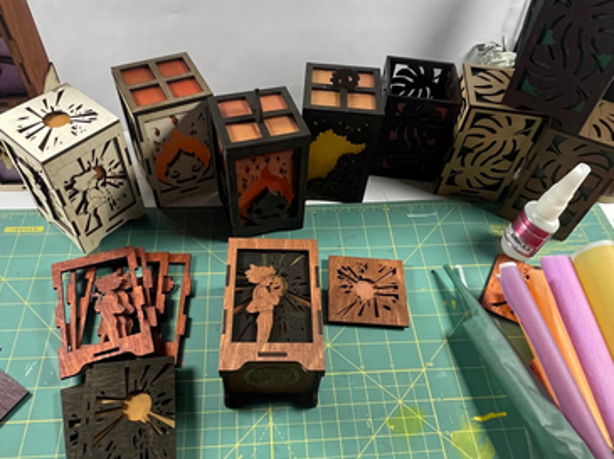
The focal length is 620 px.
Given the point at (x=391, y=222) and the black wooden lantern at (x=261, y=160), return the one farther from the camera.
The point at (x=391, y=222).

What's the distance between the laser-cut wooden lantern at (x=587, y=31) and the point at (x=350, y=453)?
378 mm.

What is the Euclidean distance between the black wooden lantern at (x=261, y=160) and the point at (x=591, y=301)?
309 mm.

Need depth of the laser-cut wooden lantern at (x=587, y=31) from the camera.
482 mm.

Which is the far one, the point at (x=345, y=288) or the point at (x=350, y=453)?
The point at (x=345, y=288).

